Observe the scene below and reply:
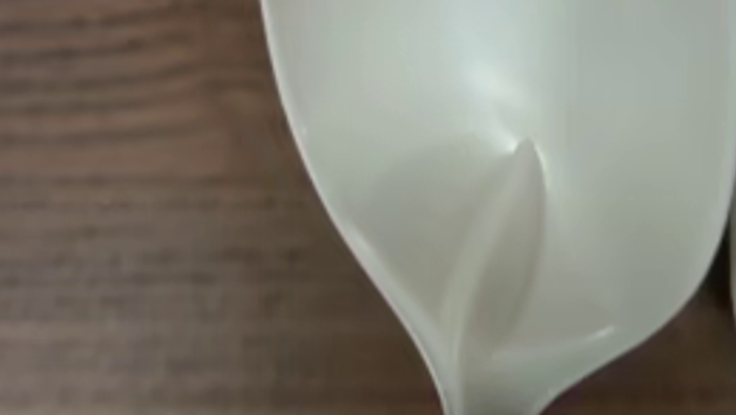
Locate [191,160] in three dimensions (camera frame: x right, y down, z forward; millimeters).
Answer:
(-16, -5, 89)

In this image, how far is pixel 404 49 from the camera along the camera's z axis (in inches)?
2.77

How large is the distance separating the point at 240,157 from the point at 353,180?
0.052ft

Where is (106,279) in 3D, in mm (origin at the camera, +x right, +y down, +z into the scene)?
(-26, 7, 98)

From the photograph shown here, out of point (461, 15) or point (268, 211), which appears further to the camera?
point (268, 211)

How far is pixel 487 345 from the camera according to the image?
0.080 m

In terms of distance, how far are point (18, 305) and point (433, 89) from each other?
0.055 m

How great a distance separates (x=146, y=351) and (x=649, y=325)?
0.053 m

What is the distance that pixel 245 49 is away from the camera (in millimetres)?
83

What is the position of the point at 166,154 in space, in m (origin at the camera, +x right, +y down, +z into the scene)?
(-0.019, -0.005, 0.090)

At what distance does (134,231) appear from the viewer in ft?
0.311

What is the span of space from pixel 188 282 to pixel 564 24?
4.8cm

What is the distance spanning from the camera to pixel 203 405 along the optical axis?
104 mm

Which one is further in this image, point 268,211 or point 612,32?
point 268,211

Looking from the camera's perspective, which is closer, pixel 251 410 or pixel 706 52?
pixel 706 52

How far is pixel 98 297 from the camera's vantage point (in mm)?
100

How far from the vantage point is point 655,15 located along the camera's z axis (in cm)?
6.7

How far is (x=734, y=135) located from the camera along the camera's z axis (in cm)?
7.0

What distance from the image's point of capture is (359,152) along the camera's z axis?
0.075 m
